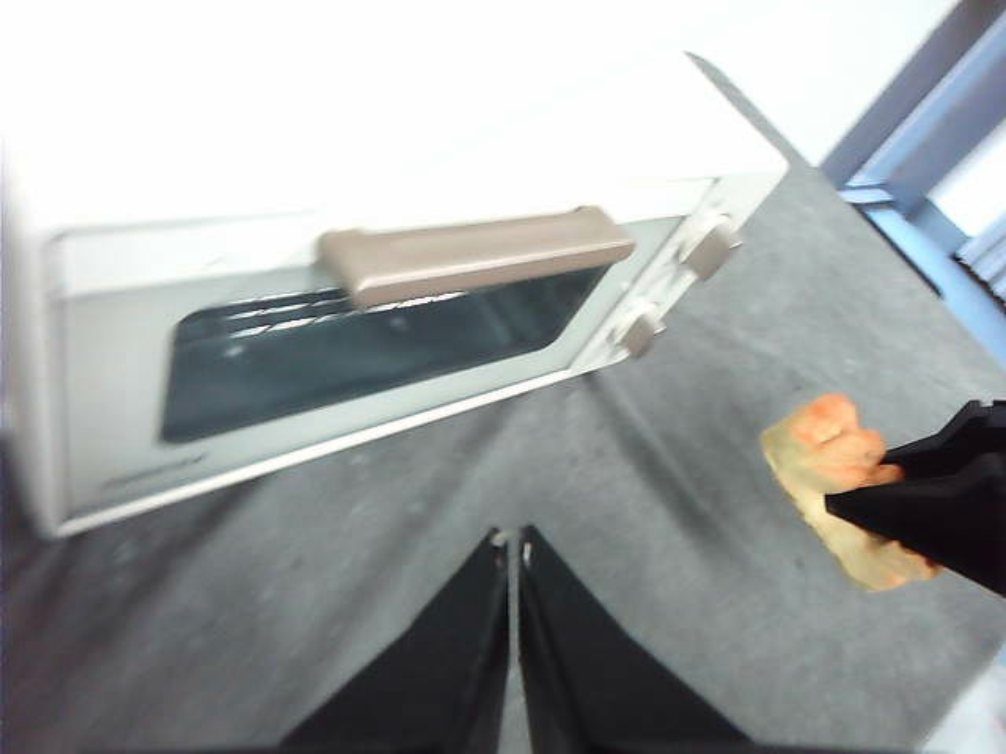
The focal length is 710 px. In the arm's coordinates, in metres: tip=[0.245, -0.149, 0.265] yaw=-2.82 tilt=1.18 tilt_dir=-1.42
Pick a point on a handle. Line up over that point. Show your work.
Handle: pixel (382, 267)
Where the gripper would land: below the image
Error right in the image ~ -0.031 m
Error up in the image ~ 0.114 m
Image right, in the arm's axes = (cos(yaw), sin(yaw)) = (cos(-2.82), sin(-2.82)) = (-0.949, -0.316)
Image up, in the arm's axes = (-sin(yaw), cos(yaw)) = (0.316, -0.949)
Move = error right * image right + error up * image up = -0.031 * (-0.949, -0.316) + 0.114 * (0.316, -0.949) = (0.065, -0.098) m
Target = tip + move = (0.245, -0.149) + (0.065, -0.098) = (0.310, -0.247) m
Length of the move = sqrt(0.065**2 + (-0.098)**2) = 0.118 m
Lined up before moving (within 0.02 m)? 0.118 >= 0.02, so no
